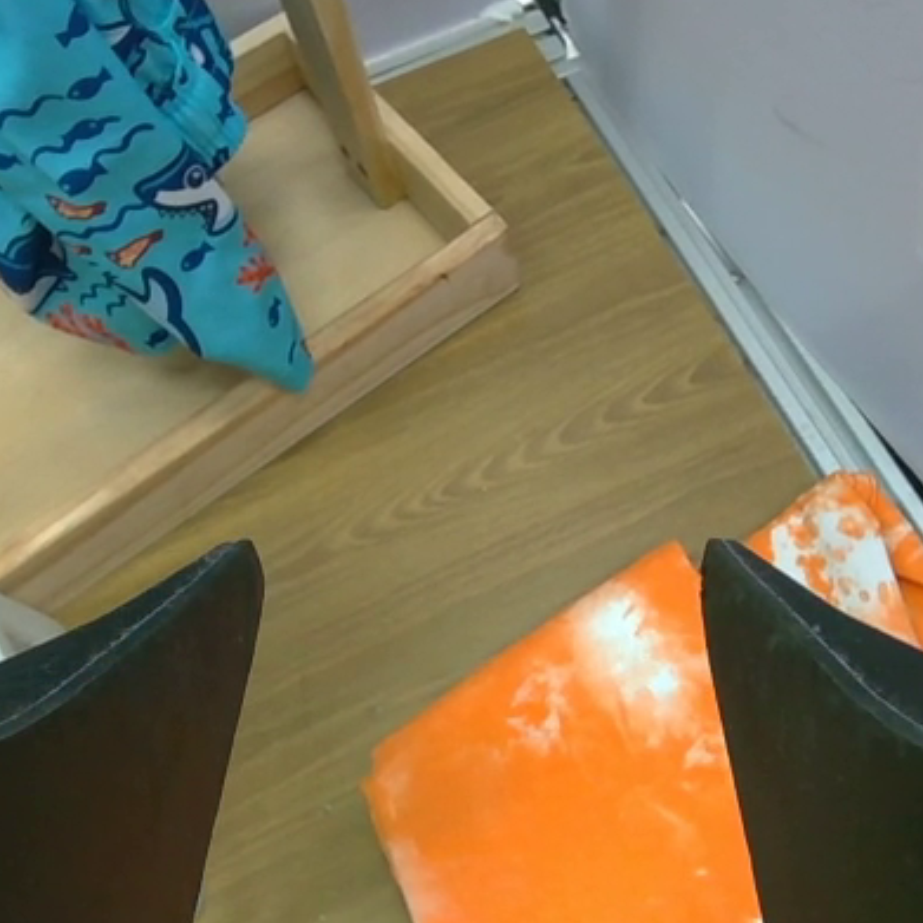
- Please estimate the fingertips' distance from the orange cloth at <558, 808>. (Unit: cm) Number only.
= 26
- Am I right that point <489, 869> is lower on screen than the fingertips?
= yes
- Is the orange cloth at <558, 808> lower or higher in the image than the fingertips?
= lower
